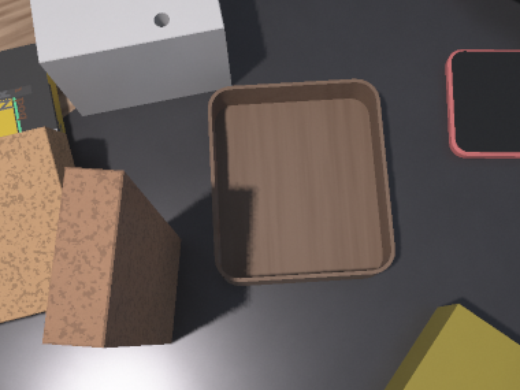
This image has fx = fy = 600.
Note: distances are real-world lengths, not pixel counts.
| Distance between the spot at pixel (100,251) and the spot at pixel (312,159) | 20 cm |
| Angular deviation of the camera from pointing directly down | 14° |
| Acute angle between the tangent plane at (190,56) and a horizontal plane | 90° |
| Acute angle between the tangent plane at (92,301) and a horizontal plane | 0° |
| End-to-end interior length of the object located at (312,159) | 12 cm |
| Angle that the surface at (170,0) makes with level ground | 0° |
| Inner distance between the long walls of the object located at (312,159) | 10 cm |
